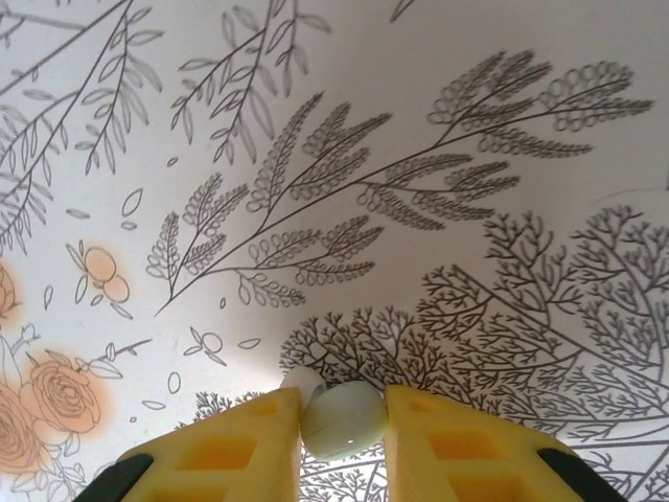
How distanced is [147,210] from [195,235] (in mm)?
14

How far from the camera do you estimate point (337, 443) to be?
0.285 ft

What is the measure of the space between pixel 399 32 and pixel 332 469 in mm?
102

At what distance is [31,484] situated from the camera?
14.8 centimetres

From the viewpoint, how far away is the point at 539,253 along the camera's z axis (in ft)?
0.248

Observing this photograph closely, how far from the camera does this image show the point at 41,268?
0.373ft

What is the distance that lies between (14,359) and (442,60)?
15.2 cm

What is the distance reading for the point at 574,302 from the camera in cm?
7.7

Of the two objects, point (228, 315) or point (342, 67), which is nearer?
point (342, 67)

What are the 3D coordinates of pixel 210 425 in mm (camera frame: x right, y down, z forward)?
(-23, 31, 73)

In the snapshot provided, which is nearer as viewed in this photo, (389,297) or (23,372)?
(389,297)

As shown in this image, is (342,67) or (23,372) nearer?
(342,67)

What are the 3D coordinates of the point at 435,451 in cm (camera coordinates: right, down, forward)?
(1.7, 3.4, 7.0)

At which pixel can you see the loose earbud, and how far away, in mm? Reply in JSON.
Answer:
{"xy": [337, 427], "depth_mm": 87}

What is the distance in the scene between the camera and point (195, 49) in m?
0.083

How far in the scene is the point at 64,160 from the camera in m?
0.100

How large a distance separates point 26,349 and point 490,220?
140 millimetres

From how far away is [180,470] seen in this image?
0.060 metres
